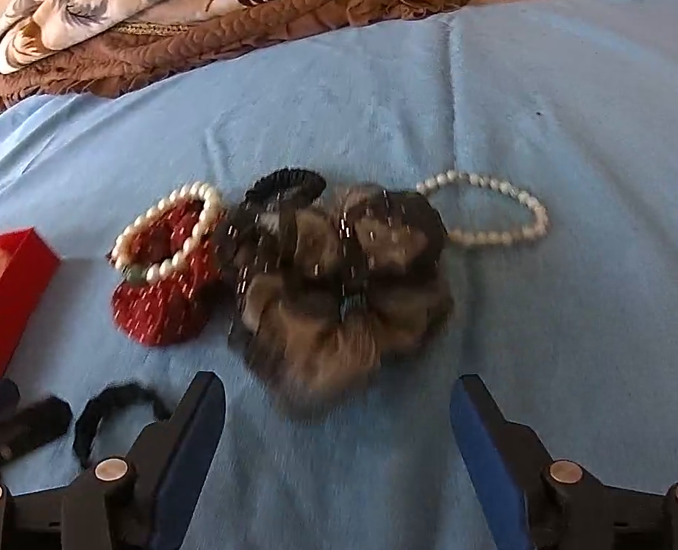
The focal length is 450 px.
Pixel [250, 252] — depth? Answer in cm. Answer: 16.4 centimeters.
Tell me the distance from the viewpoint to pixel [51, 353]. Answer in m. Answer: 0.234 meters.
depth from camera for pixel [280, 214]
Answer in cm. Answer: 16.2 centimeters.
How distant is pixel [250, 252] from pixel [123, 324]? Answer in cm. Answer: 9.5 centimeters.
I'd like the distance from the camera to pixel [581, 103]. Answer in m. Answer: 0.230 meters.
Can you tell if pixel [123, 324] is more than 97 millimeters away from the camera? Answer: Yep.
